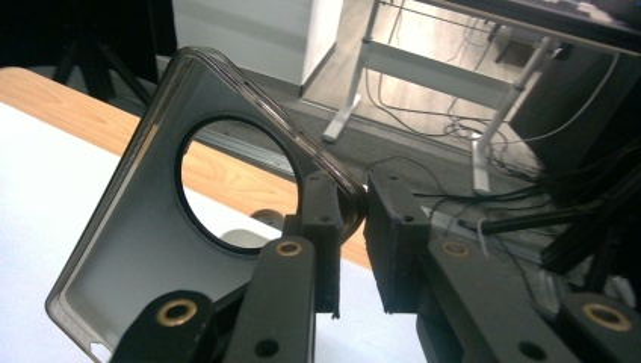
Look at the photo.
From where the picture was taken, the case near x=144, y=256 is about 13.4 cm away.
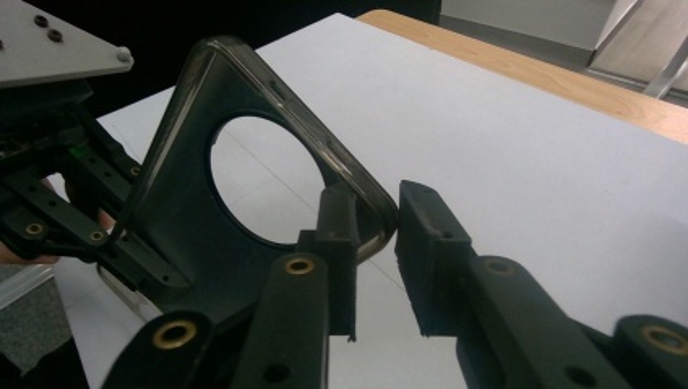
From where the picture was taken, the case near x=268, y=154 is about 37.1 cm away.
